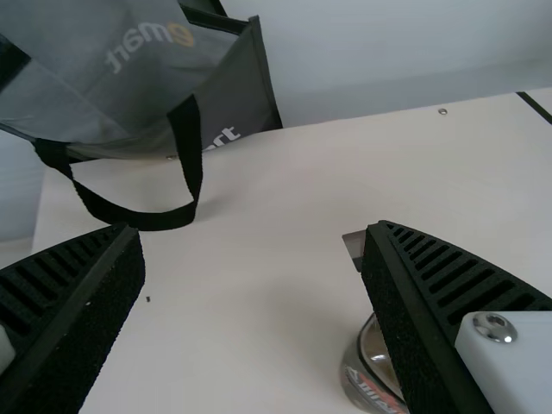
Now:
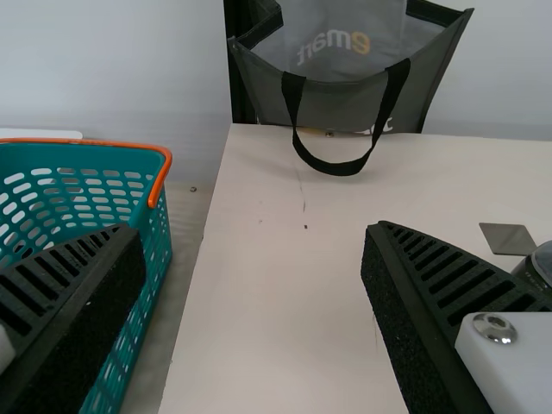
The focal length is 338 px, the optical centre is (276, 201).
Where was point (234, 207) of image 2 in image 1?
hidden
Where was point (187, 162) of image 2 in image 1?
[36, 197]
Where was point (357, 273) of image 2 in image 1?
[212, 344]
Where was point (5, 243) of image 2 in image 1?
out of view
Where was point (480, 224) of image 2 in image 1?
[343, 236]
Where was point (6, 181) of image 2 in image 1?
out of view
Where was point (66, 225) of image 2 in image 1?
out of view
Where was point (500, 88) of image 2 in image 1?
[356, 49]
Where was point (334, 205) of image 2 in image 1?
[181, 256]
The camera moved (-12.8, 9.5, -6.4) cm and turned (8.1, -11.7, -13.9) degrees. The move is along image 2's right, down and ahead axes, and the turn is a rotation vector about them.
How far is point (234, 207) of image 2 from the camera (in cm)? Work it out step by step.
In image 1: hidden, so can't triangulate
Depth by eye: about 45.2 cm
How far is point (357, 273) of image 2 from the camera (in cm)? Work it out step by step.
In image 1: (212, 344)
Lens distortion: small
Corrected for the turn = (212, 344) rotated by (-8.1, 11.7, 13.9) degrees = (240, 386)
Disparity in x = 240 - 357 = -117 px
Pixels from centre = 240 - 276 = -36 px
Depth = (focal length * move right - pixels from centre * move ahead) / disparity = (338 * (-12.8) - (-36) * (-6.4)) / (-117) = (-4326.4 - 230.4) / (-117) = -4556.8 / (-117) = 38.9 cm
